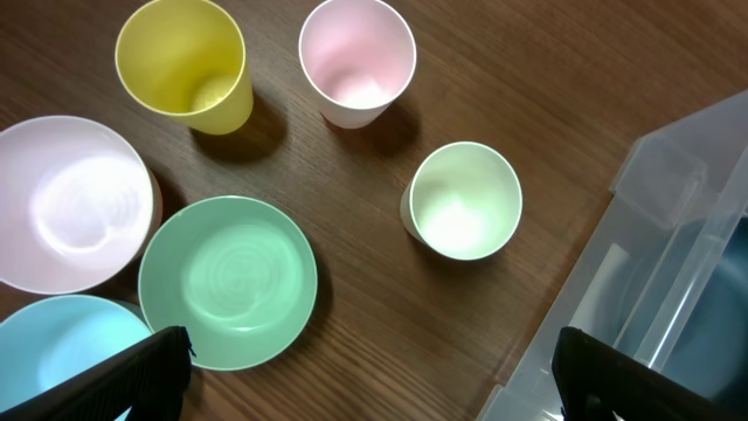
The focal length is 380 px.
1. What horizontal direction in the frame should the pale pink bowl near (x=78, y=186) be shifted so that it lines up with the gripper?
Right.
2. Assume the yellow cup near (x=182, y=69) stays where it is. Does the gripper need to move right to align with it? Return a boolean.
False
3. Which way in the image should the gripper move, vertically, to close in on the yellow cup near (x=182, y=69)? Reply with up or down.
Up.
